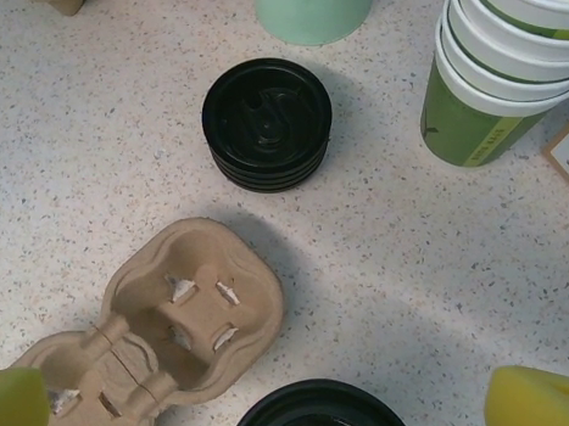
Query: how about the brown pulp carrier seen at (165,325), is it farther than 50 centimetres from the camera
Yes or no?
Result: no
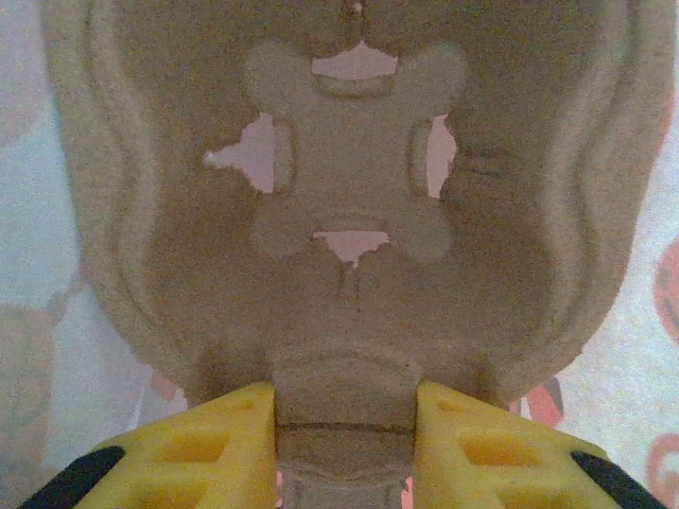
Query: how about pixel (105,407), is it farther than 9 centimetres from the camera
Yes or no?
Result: yes
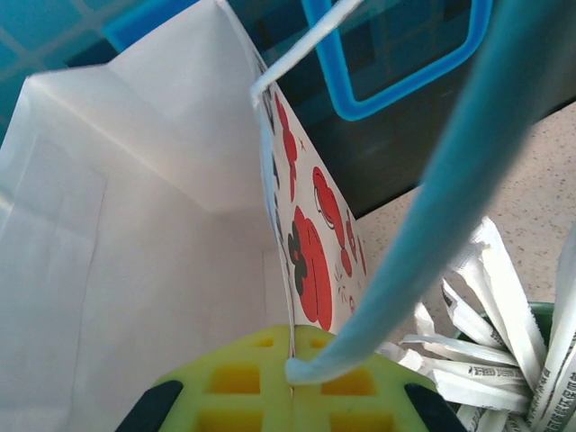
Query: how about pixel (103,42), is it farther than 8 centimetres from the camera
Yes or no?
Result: yes
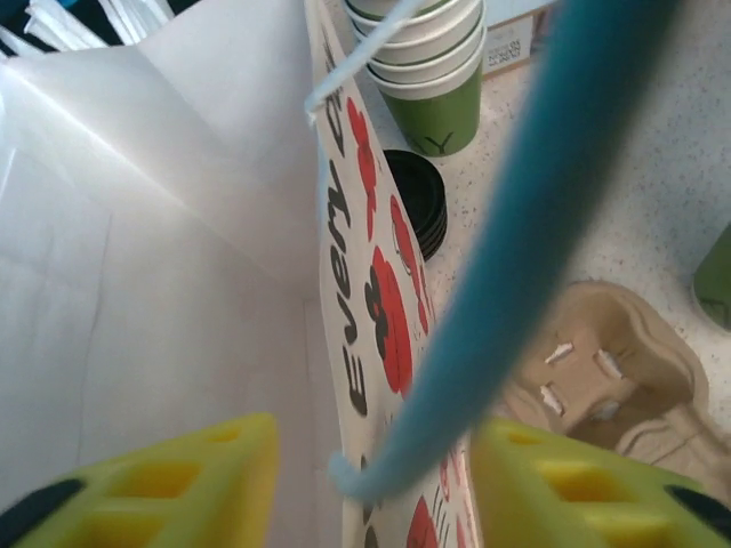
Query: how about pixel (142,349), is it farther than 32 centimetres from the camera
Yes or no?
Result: no
